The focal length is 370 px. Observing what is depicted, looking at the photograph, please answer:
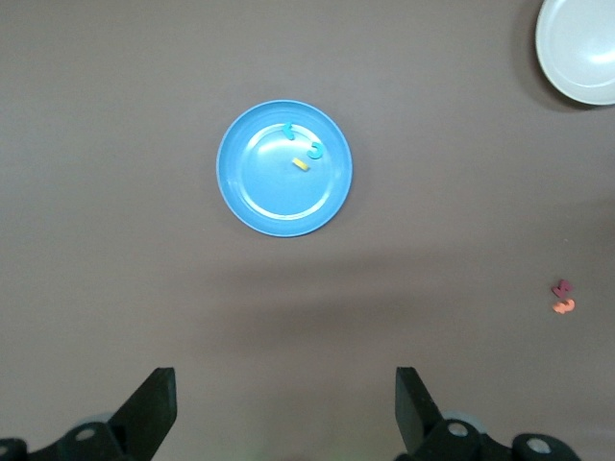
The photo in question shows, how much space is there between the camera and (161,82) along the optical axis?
548 millimetres

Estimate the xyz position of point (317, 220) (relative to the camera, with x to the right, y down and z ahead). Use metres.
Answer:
(0.011, -0.022, 0.563)

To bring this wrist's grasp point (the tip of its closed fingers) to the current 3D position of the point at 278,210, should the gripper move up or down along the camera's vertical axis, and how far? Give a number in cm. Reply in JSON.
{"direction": "up", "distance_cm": 9.9}

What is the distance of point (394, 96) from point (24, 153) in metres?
0.571

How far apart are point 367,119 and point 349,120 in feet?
0.089

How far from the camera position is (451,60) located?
535mm

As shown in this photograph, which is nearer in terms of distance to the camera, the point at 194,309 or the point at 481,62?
the point at 481,62

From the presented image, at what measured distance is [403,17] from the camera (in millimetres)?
526

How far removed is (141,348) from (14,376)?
23.0 cm

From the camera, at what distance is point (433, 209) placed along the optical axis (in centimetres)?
57.2

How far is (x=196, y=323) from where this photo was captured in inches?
24.05

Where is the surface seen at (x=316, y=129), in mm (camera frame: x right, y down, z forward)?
(9, -155, 547)

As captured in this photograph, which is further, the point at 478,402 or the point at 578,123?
the point at 478,402

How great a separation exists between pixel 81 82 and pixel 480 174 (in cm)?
61.5

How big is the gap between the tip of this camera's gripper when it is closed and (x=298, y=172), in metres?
0.426

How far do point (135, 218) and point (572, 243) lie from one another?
0.686 meters

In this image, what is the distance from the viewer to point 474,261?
58.5 centimetres

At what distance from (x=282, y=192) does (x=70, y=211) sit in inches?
13.34

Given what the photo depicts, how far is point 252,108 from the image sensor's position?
0.531 m

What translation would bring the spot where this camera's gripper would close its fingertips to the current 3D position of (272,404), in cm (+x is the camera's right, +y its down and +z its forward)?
(-5.5, 22.8, 46.9)

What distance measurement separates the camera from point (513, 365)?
61.3 centimetres

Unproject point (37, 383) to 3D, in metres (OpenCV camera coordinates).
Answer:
(-0.469, 0.257, 0.636)

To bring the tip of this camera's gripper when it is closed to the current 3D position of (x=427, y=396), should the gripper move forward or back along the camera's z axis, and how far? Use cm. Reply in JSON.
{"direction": "back", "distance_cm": 4.0}

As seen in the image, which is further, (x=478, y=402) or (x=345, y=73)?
(x=478, y=402)

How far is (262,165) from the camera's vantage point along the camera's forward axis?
560 mm
